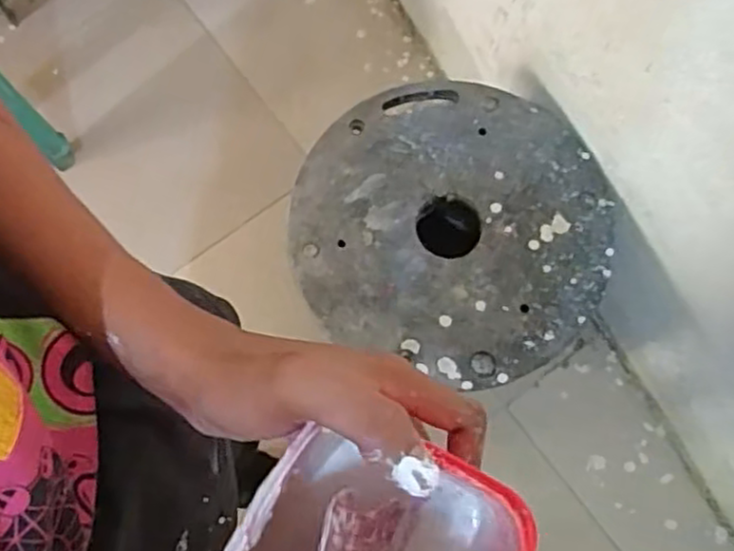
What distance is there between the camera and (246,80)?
1.58 metres

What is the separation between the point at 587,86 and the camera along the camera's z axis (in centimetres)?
110.8

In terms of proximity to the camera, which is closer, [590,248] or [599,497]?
[590,248]

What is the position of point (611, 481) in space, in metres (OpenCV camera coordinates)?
(0.452, 0.381, 1.357)

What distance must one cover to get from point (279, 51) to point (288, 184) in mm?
337

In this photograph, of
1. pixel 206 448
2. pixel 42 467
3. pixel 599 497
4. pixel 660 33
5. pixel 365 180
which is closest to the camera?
pixel 42 467

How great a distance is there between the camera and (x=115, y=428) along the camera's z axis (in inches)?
14.15

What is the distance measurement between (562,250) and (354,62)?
28.77 inches

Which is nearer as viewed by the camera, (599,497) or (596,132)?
(596,132)

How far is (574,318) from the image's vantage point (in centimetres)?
107.7

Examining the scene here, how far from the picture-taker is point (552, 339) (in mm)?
1074

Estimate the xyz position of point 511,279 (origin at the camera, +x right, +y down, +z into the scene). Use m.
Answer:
(0.218, 0.006, 1.104)

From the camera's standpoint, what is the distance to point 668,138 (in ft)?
3.21

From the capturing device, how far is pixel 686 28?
0.84 m

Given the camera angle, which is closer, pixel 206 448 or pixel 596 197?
pixel 206 448

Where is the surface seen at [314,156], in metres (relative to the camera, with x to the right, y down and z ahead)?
(-0.086, -0.195, 1.171)

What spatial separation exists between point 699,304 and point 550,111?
0.39 m

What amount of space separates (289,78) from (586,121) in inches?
27.78

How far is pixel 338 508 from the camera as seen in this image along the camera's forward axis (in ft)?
0.85

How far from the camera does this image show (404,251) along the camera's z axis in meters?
1.11

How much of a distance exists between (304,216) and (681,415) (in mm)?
834

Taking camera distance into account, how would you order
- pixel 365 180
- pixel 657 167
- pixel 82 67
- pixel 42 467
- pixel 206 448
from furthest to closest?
1. pixel 82 67
2. pixel 365 180
3. pixel 657 167
4. pixel 206 448
5. pixel 42 467

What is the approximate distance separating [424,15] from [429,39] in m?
0.05
